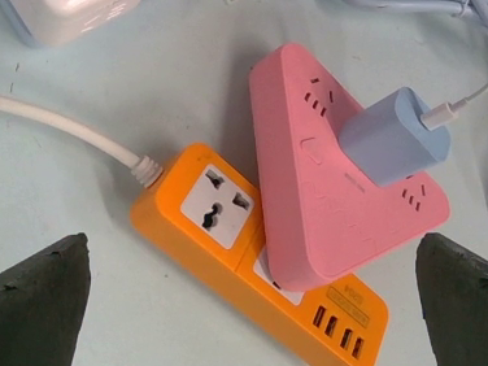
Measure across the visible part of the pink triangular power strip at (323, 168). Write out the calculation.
Physical span ≈ 12.5 cm
Opposite edges: (264, 59), (372, 259)
Apparent span = sqrt((372 - 264)^2 + (259 - 59)^2) = 227 px
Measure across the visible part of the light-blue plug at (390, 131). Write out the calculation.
Physical span ≈ 4.3 cm
Opposite edges: (374, 103), (414, 173)
Apparent span = sqrt((414 - 374)^2 + (173 - 103)^2) = 81 px
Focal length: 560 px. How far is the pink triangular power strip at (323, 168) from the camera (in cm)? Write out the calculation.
Depth = focal length * physical span / apparent span = 560 * 12.5 / 227 = 30.8 cm
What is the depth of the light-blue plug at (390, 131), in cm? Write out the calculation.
Depth = focal length * physical span / apparent span = 560 * 4.3 / 81 = 29.7 cm
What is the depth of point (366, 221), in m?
0.305
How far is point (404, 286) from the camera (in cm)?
37.6
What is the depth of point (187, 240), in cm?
27.7
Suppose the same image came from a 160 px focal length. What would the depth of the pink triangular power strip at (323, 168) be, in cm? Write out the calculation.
Depth = focal length * physical span / apparent span = 160 * 12.5 / 227 = 8.8 cm
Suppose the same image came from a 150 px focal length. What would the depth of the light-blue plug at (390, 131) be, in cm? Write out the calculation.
Depth = focal length * physical span / apparent span = 150 * 4.3 / 81 = 8.0 cm
